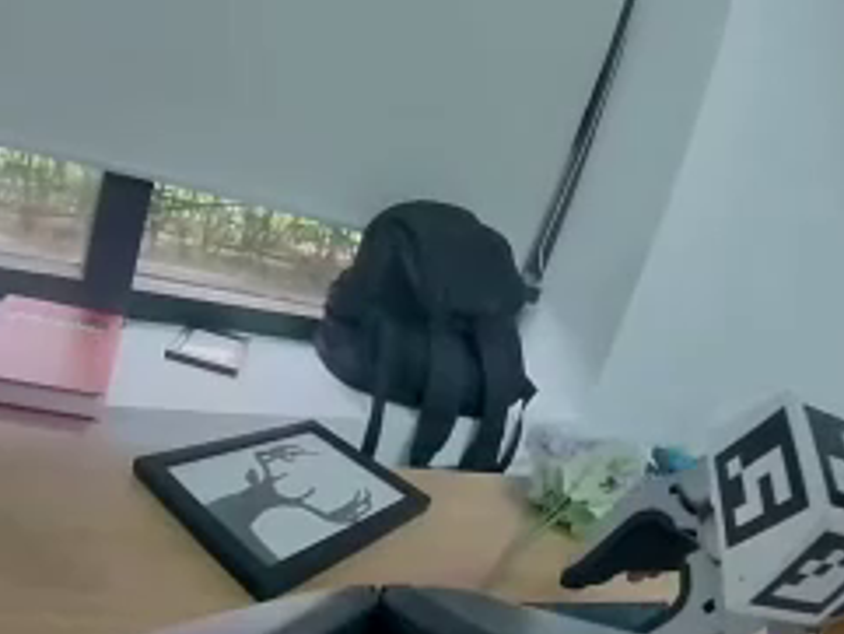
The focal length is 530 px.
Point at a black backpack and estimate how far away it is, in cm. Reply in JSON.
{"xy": [429, 331], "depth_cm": 84.6}
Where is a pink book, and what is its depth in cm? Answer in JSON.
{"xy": [36, 352], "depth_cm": 54.9}
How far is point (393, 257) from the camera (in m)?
0.84
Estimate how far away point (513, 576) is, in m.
0.40
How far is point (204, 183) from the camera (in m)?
0.74
